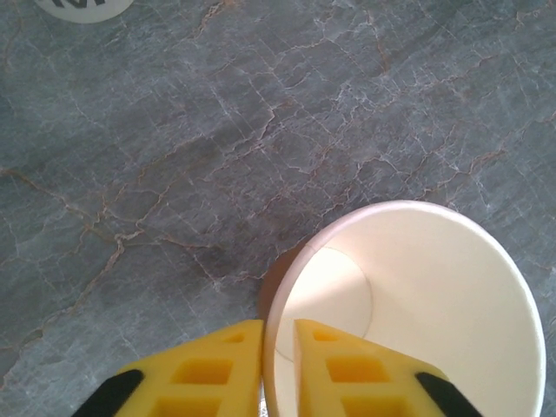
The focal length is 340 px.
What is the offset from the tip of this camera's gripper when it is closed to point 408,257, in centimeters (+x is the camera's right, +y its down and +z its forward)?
(5.3, -1.5, 4.3)

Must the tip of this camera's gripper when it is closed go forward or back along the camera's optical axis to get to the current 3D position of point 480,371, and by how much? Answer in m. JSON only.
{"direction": "forward", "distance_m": 0.022}

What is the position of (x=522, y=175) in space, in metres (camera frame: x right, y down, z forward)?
(0.159, -0.021, 0.216)

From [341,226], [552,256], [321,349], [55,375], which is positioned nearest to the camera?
[321,349]

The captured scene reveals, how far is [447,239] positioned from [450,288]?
0.026 metres

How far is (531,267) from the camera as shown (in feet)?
0.689

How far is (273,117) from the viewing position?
191 mm

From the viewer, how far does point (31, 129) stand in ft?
0.553

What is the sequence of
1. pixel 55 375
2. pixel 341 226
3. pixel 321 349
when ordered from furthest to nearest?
pixel 55 375, pixel 341 226, pixel 321 349

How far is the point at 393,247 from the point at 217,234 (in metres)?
0.088

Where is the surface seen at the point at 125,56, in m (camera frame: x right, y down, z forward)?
(-0.079, -0.081, 0.181)

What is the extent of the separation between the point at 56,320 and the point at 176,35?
0.522 feet

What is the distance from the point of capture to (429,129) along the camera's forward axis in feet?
0.683

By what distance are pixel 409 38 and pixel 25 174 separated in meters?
0.231

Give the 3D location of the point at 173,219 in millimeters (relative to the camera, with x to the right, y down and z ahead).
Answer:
(-52, 5, 176)

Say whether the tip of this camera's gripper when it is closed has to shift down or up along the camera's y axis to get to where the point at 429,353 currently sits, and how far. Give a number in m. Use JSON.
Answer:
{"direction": "down", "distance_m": 0.024}

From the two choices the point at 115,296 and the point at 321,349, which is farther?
the point at 115,296

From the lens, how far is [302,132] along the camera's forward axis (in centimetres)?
19.3

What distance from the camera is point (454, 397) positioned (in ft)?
0.184

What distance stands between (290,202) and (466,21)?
0.561 feet

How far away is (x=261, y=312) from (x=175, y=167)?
0.088 m

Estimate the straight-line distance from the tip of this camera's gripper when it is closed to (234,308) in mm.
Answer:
87

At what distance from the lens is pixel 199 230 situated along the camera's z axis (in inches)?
6.99

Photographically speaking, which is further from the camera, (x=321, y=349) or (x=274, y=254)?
(x=274, y=254)

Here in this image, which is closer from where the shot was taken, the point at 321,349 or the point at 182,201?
the point at 321,349

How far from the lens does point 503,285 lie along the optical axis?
0.108 m

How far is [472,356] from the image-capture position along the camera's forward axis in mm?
120
